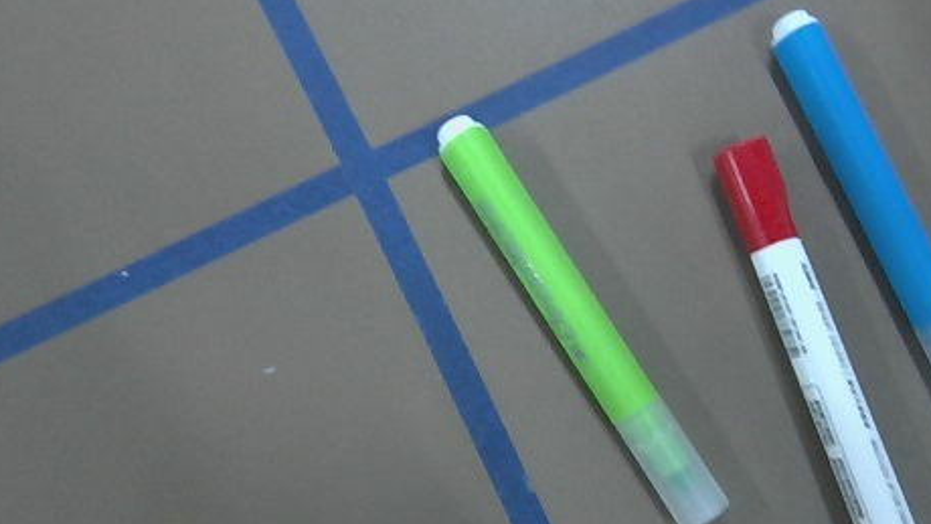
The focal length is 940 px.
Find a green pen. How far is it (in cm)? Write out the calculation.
Position in the image: (679, 476)
Endpoints: (449, 122), (708, 521)
Apparent span = √((708 - 449)² + (521 - 122)²) = 476 px
Actual span ≈ 13.3 cm
Distance from the camera = focal length × actual span / apparent span = 940 × 13.3 / 476 = 26.3 cm
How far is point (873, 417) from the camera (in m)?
0.27
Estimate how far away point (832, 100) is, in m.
0.27
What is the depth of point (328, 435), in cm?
26.8
